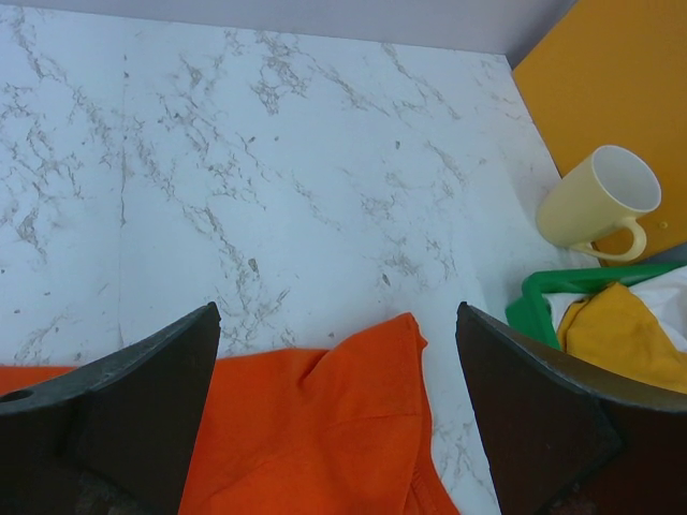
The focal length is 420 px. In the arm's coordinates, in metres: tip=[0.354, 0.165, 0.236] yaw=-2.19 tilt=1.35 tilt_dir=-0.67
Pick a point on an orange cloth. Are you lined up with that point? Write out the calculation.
Orange cloth: pixel (308, 431)
Spot straight below the gripper: (283, 400)
Gap right in the picture ≈ 0.019 m
Gap up in the picture ≈ -0.021 m
Picture right, in the arm's axes = (cos(yaw), sin(yaw)) = (cos(-2.19), sin(-2.19)) = (-0.580, -0.814)
Picture up, in the arm's axes = (-sin(yaw), cos(yaw)) = (0.814, -0.580)
Move = gap right * picture right + gap up * picture up = 0.019 * (-0.580, -0.814) + (-0.021) * (0.814, -0.580) = (-0.028, -0.003) m
New position = tip + move = (0.354, 0.165) + (-0.028, -0.003) = (0.326, 0.162) m
Length of the move = sqrt((-0.028)^2 + (-0.003)^2) = 0.028 m
Lined up (within 0.02 m)? 0.028 >= 0.02, so no
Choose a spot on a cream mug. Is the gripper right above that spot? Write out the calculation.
Cream mug: pixel (609, 199)
Spot straight below the gripper: (283, 400)
Gap right in the picture ≈ 0.292 m
Gap up in the picture ≈ 0.183 m
Picture right, in the arm's axes = (cos(yaw), sin(yaw)) = (cos(-2.19), sin(-2.19)) = (-0.580, -0.814)
Picture up, in the arm's axes = (-sin(yaw), cos(yaw)) = (0.814, -0.580)
Move = gap right * picture right + gap up * picture up = 0.292 * (-0.580, -0.814) + 0.183 * (0.814, -0.580) = (-0.020, -0.344) m
New position = tip + move = (0.354, 0.165) + (-0.020, -0.344) = (0.334, -0.179) m
Length of the move = sqrt((-0.020)^2 + (-0.344)^2) = 0.345 m
Lined up (within 0.02 m)? 0.345 >= 0.02, so no
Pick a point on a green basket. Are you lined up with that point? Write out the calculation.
Green basket: pixel (528, 315)
Spot straight below the gripper: (283, 400)
Gap right in the picture ≈ 0.219 m
Gap up in the picture ≈ 0.080 m
Picture right, in the arm's axes = (cos(yaw), sin(yaw)) = (cos(-2.19), sin(-2.19)) = (-0.580, -0.814)
Picture up, in the arm's axes = (-sin(yaw), cos(yaw)) = (0.814, -0.580)
Move = gap right * picture right + gap up * picture up = 0.219 * (-0.580, -0.814) + 0.080 * (0.814, -0.580) = (-0.062, -0.225) m
New position = tip + move = (0.354, 0.165) + (-0.062, -0.225) = (0.292, -0.060) m
Length of the move = sqrt((-0.062)^2 + (-0.225)^2) = 0.233 m
Lined up (within 0.02 m)? 0.233 >= 0.02, so no
